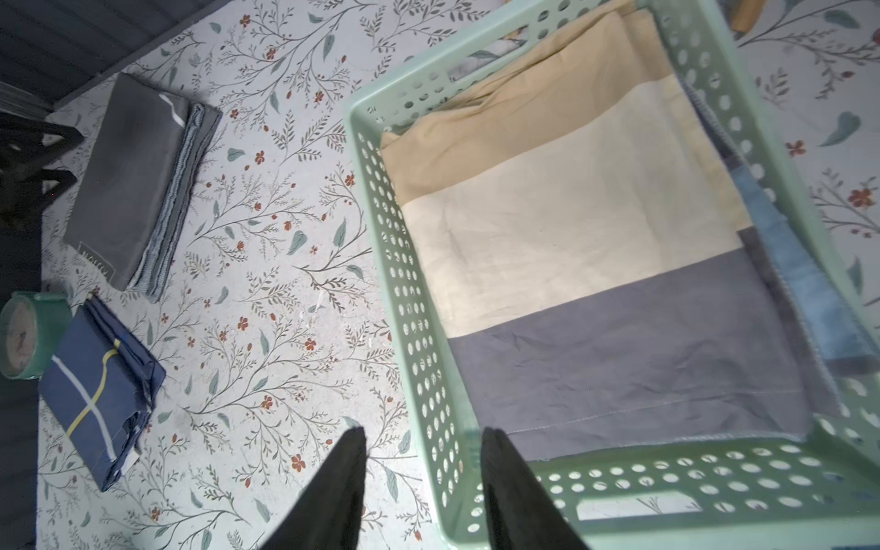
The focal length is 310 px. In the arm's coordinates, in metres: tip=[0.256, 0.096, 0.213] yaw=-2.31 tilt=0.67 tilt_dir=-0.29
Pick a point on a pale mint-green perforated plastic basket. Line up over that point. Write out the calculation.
Pale mint-green perforated plastic basket: at (744, 493)
Where the gripper would land: (494, 366)
Error right in the image ~ 0.146 m
Error up in the image ~ -0.061 m
Image right, in the arm's axes = (cos(yaw), sin(yaw)) = (cos(-2.31), sin(-2.31)) = (-0.674, -0.739)
Image up, in the arm's axes = (-sin(yaw), cos(yaw)) = (0.739, -0.674)
Move = error right * image right + error up * image up = 0.146 * (-0.674, -0.739) + (-0.061) * (0.739, -0.674) = (-0.143, -0.067) m
Target = tip + move = (0.256, 0.096) + (-0.143, -0.067) = (0.113, 0.029) m
Length of the move = sqrt((-0.143)**2 + (-0.067)**2) = 0.158 m
Lined up already (within 0.02 m)? 0.158 >= 0.02, so no
